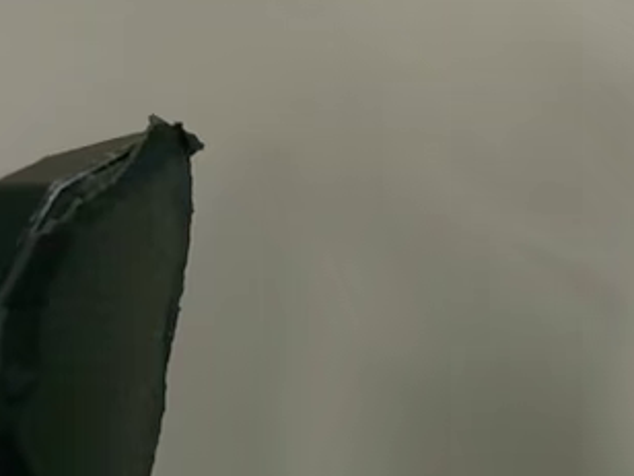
Question: What's the distance from my viewpoint to point x=50, y=213 in centimeters?
Answer: Approx. 7 centimeters

Question: What's the distance from my viewpoint to point x=87, y=170 in centimeters?
Answer: Approx. 8 centimeters

Question: What's the distance from my viewpoint to point x=173, y=188 in centimeters?
Answer: Approx. 10 centimeters

Question: What's the distance from my viewpoint to point x=167, y=205 in centimeters?
Answer: Approx. 9 centimeters

Question: What's the distance from my viewpoint to point x=326, y=454 in centimeters?
Answer: Approx. 10 centimeters

Question: What's the distance from my viewpoint to point x=180, y=194 in centimeters?
Answer: Approx. 10 centimeters

